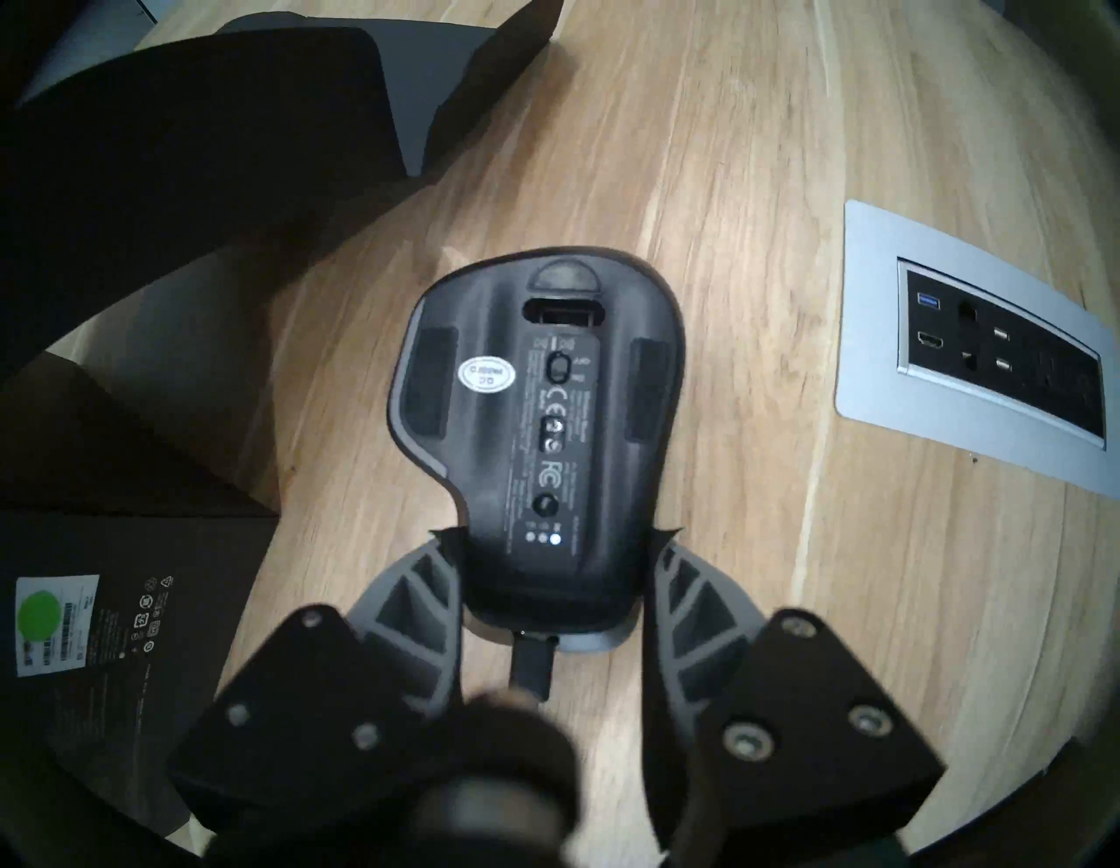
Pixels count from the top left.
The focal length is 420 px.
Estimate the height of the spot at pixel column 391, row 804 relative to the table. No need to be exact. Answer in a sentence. Relative to the table, the height of the spot at pixel column 391, row 804 is 14 centimeters.
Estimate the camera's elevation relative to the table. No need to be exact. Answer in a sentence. The lens's height over the table is 18 centimeters.
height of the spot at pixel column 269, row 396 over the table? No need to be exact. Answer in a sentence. The spot at pixel column 269, row 396 is 0 centimeters above the table.
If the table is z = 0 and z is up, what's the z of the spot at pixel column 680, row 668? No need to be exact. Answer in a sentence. The spot at pixel column 680, row 668 is 11 centimeters above the table.
